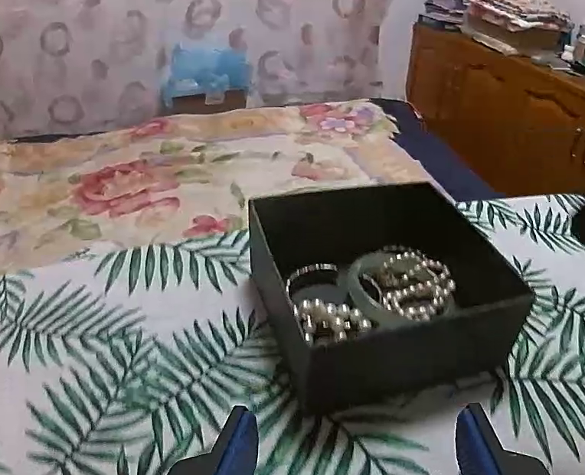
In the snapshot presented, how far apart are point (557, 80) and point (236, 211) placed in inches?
45.59

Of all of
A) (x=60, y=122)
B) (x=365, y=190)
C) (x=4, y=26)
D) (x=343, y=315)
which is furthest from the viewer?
(x=60, y=122)

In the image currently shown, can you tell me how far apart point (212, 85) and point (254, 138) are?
28.89 inches

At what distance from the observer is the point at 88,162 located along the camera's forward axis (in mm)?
1177

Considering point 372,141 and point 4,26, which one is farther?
point 4,26

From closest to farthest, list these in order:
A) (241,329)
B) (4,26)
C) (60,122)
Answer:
1. (241,329)
2. (4,26)
3. (60,122)

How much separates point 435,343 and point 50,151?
4.281ft

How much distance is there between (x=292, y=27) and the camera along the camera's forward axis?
196.3cm

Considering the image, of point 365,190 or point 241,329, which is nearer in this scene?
point 241,329

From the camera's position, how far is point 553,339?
27.2 cm

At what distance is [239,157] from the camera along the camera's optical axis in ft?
3.854

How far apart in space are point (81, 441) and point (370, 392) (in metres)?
0.153

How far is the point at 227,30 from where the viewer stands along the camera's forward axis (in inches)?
75.37

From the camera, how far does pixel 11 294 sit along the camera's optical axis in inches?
11.87

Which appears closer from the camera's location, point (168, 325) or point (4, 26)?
point (168, 325)

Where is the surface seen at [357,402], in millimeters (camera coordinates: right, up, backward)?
(33, -84, -228)

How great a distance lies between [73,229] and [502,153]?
1.496 meters

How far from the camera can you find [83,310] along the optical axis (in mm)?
289

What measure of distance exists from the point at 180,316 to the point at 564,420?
24.0 centimetres

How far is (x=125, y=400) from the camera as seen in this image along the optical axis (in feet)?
0.763

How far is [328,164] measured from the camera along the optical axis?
45.39 inches

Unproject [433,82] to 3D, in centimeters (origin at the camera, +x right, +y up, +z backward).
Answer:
(63.4, 74.2, -205.2)

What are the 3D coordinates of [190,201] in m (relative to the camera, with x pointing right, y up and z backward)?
(-0.220, 0.080, -0.998)
